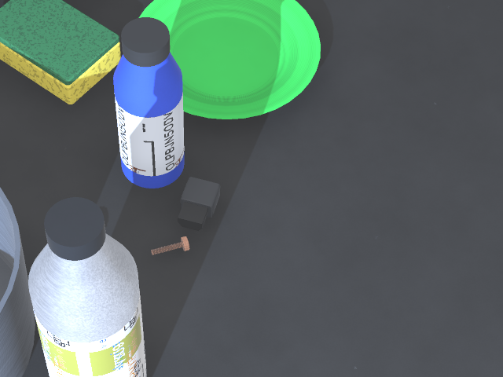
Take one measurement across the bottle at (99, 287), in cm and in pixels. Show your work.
Real span ~ 5.8 cm
Opposite edges: (30, 294), (138, 284)
Apparent span = sqrt((138 - 30)**2 + (294 - 284)**2) = 108 px
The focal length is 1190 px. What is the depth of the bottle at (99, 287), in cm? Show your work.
Distance = focal length * real span / apparent span = 1190 * 5.8 / 108 = 63.9 cm
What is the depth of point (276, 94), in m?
0.868
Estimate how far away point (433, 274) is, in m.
0.799
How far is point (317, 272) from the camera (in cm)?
79.7
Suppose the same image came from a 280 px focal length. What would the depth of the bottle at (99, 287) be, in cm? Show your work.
Distance = focal length * real span / apparent span = 280 * 5.8 / 108 = 15.0 cm
